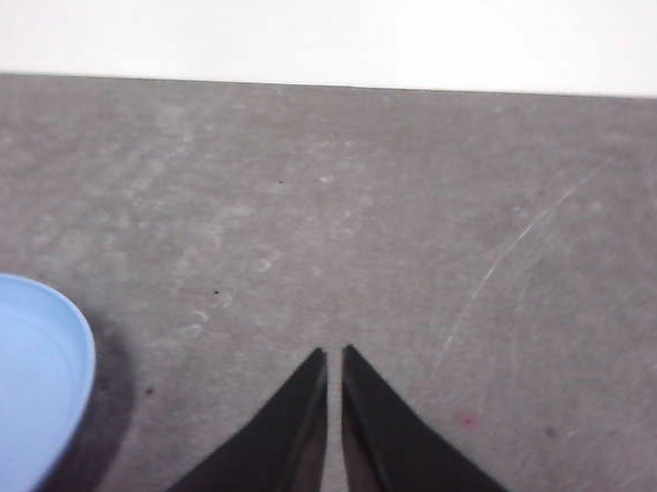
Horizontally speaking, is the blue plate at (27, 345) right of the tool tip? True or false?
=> False
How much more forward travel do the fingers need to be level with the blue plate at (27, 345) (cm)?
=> 13.8
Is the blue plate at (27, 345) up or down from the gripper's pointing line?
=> down
